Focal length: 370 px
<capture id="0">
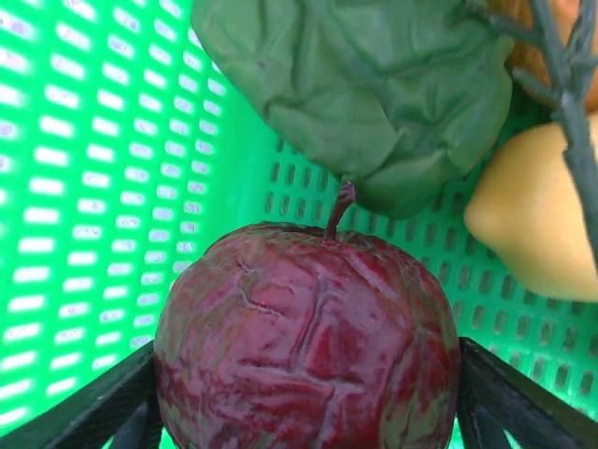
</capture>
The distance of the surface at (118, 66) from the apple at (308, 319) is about 80 mm.
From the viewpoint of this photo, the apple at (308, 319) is 66 mm away.
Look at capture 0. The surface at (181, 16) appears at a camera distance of 105 mm.
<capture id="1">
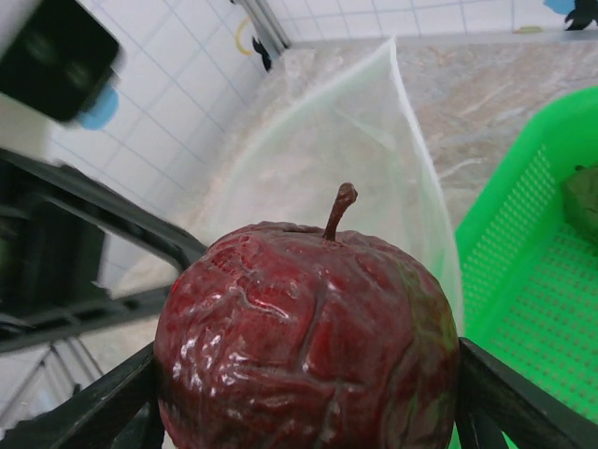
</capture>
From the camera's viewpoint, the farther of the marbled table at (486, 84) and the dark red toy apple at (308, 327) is the marbled table.
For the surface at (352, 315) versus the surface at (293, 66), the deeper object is the surface at (293, 66).
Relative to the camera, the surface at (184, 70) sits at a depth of 708 mm.
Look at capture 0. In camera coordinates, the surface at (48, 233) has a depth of 86 mm.
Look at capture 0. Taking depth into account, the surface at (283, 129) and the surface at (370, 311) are 46 mm apart.
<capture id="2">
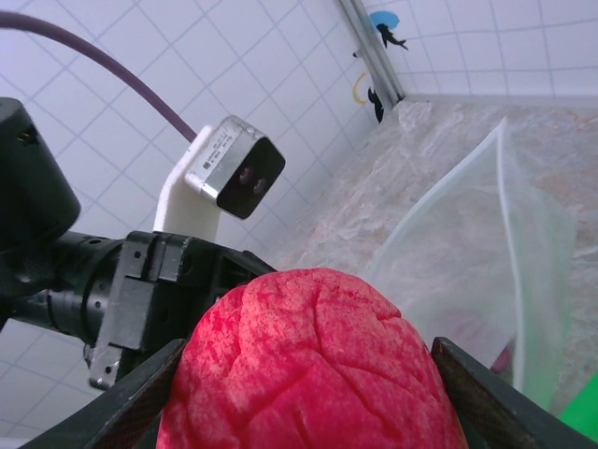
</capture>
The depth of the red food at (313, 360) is 74 mm.
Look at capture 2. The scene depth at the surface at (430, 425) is 70 mm.
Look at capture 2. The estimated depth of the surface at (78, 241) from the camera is 193 mm.
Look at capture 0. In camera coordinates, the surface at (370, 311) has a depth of 69 mm.
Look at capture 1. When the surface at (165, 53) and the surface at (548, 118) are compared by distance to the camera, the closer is the surface at (548, 118).
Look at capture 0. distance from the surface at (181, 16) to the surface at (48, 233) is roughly 70 mm
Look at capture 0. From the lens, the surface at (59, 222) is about 88 mm away.
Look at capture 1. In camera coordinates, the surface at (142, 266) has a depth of 663 mm.
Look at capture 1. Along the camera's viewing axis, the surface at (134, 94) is 653 mm out.
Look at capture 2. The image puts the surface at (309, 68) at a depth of 732 mm.
